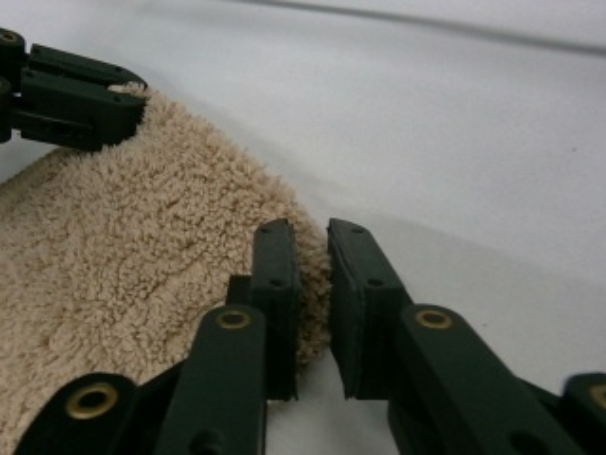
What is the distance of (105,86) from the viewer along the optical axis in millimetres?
142

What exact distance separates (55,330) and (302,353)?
66mm

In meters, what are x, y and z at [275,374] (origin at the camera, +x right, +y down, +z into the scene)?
(-0.005, 0.027, 0.075)

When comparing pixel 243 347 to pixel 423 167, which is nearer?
pixel 243 347

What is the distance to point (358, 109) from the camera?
13.7 centimetres

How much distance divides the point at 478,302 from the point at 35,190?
0.15m

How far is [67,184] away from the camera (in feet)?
0.45

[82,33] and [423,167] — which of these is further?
[82,33]

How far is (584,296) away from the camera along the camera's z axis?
0.10 m

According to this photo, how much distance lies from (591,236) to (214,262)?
0.299 ft

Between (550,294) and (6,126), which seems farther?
(6,126)

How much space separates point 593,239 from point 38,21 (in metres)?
0.29

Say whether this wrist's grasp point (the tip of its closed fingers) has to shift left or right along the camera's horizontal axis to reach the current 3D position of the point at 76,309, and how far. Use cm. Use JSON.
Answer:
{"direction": "left", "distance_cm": 6.2}

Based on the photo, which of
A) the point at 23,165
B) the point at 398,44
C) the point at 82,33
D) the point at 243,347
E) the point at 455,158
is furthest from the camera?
the point at 82,33

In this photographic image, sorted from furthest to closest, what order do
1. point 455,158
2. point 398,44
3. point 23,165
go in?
point 23,165
point 398,44
point 455,158

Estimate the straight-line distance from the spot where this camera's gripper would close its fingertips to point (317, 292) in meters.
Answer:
0.02

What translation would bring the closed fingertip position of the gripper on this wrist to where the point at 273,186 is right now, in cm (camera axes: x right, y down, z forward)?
(-0.9, -2.0, 0.0)

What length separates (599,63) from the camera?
4.69 inches

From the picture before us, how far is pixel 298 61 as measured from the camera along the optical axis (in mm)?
154

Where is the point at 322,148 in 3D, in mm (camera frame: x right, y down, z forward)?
(6, -26, 135)

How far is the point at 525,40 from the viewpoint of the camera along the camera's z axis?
0.423ft

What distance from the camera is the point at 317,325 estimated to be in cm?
9.4

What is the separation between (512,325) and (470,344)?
43 millimetres

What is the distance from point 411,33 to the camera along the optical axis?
0.469 ft

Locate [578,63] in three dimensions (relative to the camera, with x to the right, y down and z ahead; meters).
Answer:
(0.077, -0.046, 0.121)

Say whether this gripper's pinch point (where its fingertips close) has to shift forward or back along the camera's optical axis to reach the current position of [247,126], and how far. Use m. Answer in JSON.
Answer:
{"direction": "forward", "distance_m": 0.035}
